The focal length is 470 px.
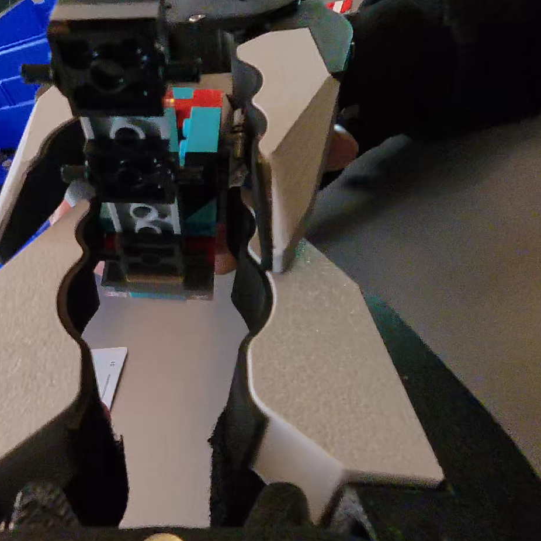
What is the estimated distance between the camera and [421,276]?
24.3 cm

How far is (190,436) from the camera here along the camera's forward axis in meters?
0.20

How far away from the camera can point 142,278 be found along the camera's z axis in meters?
0.12

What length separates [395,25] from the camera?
0.27m

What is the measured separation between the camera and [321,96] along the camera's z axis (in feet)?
0.42

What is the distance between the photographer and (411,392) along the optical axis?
0.08 meters

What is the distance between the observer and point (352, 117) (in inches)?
10.89

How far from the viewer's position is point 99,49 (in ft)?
0.24

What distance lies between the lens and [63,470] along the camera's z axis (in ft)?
0.23
